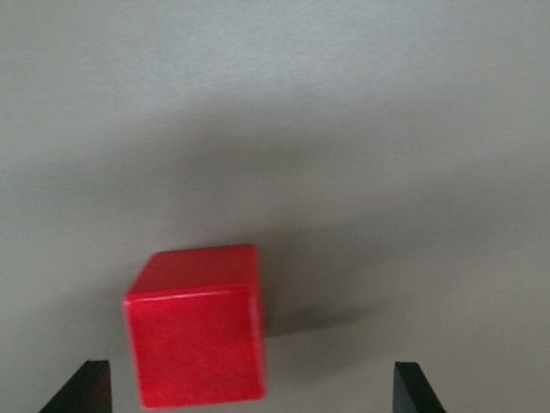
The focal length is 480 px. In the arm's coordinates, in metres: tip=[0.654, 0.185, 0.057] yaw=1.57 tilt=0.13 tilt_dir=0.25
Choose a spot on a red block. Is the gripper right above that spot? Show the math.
Red block: pixel (193, 303)
Going straight down, the gripper lands at: (255, 330)
Error right in the picture ≈ -0.024 m
Error up in the picture ≈ 0.012 m
Picture right, in the arm's axes = (cos(yaw), sin(yaw)) = (cos(1.57), sin(1.57)) = (0.001, 1.000)
Picture up, in the arm's axes = (-sin(yaw), cos(yaw)) = (-1.000, 0.001)
Move = error right * picture right + error up * picture up = -0.024 * (0.001, 1.000) + 0.012 * (-1.000, 0.001) = (-0.012, -0.024) m
Target = tip + move = (0.654, 0.185) + (-0.012, -0.024) = (0.642, 0.161) m
Distance to move = sqrt((-0.012)^2 + (-0.024)^2) = 0.027 m
Lined up (within 0.02 m)? 0.027 >= 0.02, so no
